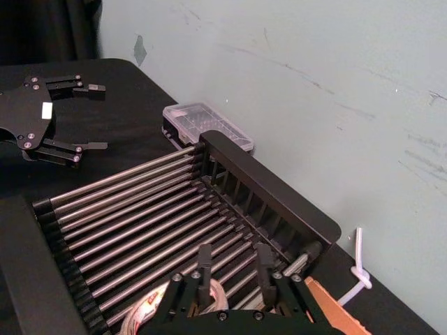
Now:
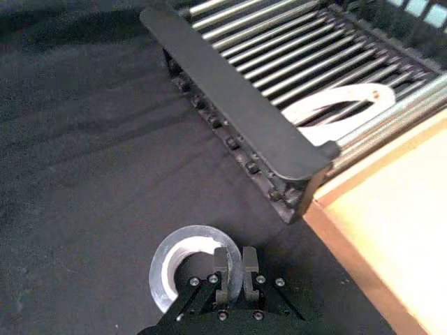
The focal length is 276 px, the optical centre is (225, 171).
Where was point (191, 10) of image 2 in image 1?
[52, 199]
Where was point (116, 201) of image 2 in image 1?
out of view
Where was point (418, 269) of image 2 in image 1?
out of view
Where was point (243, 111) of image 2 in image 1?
out of view
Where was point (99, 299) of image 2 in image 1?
out of view
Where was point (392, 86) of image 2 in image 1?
[247, 264]
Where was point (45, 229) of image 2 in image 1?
out of view
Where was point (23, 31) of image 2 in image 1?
out of view
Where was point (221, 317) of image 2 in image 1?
on the gripper
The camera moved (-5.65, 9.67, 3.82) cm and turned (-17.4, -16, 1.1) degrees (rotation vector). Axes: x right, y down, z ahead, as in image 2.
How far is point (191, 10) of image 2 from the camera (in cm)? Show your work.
Same point in image 1: (52, 199)
Lens distortion: small
Corrected for the turn = (52, 199) rotated by (17.4, 16, -1.1) degrees = (144, 118)
Parallax in y = 118 - 10 = 108 px
Pixels from centre = 118 - 171 = -53 px
Depth = (focal length * move down - pixels from centre * move ahead) / parallax = (276 * 9.67 - (-53) * 3.82) / 108 = (2668.92 - (-202.46)) / 108 = 2871.38 / 108 = 26.6 cm
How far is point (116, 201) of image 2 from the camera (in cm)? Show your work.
Same point in image 1: out of view, so can't triangulate
Depth ≈ 24.5 cm
